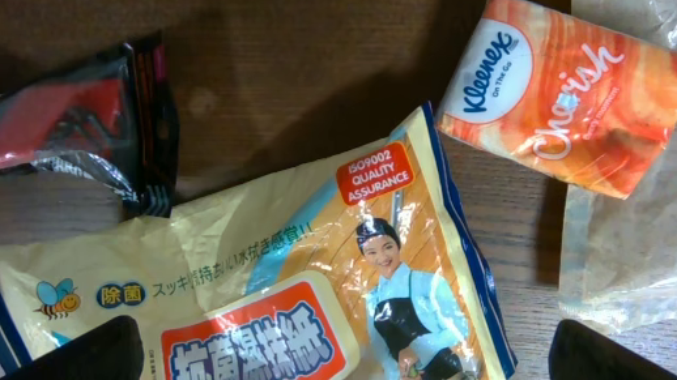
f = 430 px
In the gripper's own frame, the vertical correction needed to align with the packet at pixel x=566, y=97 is 3.8 centimeters up.
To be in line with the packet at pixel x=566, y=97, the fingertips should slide 7.7 centimeters right.
